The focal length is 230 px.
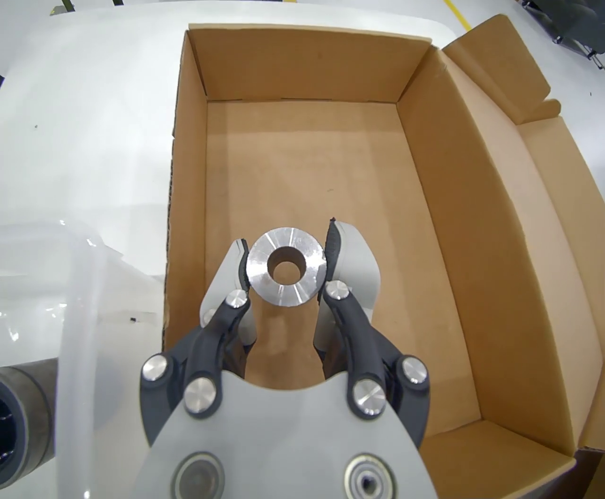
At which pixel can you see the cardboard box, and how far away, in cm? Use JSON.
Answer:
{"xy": [306, 156], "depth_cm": 20.8}

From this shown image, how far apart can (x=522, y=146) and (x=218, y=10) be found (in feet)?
1.366

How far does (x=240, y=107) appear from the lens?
218mm

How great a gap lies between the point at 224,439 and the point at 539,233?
8.58 inches

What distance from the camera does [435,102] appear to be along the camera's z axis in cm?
18.8

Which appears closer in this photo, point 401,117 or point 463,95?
point 463,95

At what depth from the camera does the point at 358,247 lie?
0.347 ft

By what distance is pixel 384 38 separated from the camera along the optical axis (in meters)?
0.177

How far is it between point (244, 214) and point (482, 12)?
2.767 metres

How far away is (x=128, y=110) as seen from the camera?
8.37 inches

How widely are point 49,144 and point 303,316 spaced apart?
0.279 metres

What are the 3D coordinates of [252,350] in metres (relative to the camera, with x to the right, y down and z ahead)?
(-0.030, 0.078, 0.158)

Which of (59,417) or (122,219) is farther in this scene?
(122,219)

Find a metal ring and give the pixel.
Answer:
(286, 295)

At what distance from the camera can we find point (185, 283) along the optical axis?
0.422 ft

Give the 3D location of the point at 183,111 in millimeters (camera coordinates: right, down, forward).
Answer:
(-74, -85, 146)

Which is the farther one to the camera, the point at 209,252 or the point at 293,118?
the point at 293,118

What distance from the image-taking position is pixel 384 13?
0.992 feet

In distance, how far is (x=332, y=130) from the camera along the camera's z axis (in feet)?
0.719
